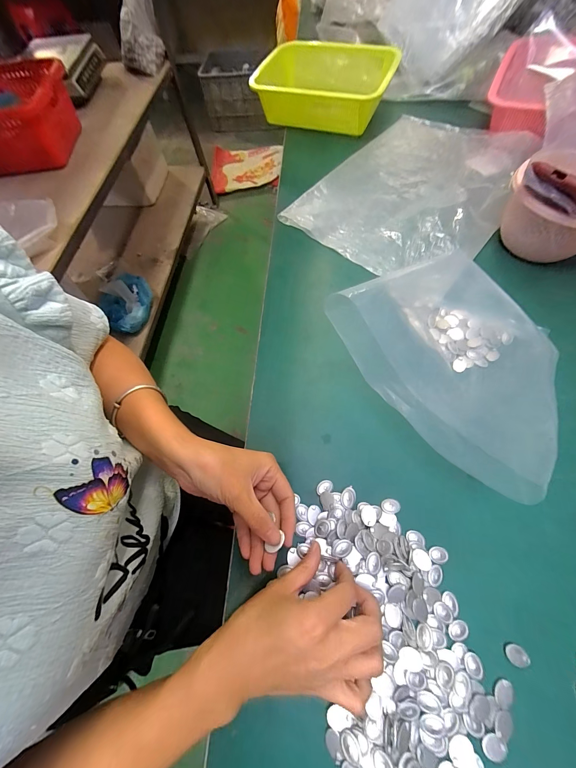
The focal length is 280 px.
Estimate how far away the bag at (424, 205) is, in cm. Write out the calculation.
Opposite edges: (277, 217), (500, 215)
Real size ≈ 38.0 cm
Size in pixels = √((500 − 277)² + (217 − 215)²) = 223 px
Distance from the camera = focal length × real size ÷ size in pixels = 280 × 38.0 ÷ 223 = 47.7 cm
